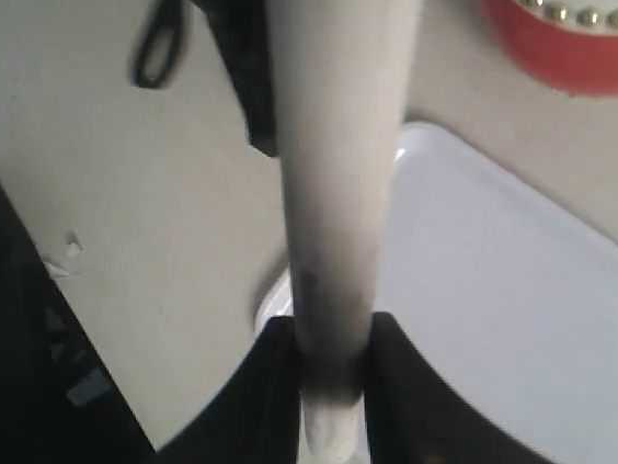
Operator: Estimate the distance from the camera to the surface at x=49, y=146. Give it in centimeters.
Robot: It's about 49.3 centimetres away.
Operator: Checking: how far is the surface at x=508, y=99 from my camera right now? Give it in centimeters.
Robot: Roughly 33.5 centimetres from the viewpoint.
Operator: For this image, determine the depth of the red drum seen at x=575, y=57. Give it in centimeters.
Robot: 25.3 centimetres, roughly.
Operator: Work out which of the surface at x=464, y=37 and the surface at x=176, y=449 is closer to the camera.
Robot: The closer one is the surface at x=176, y=449.
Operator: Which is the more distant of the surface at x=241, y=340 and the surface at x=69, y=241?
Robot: It would be the surface at x=69, y=241.
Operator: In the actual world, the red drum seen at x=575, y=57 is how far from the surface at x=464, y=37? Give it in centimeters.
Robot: Best guess: 10.7 centimetres.
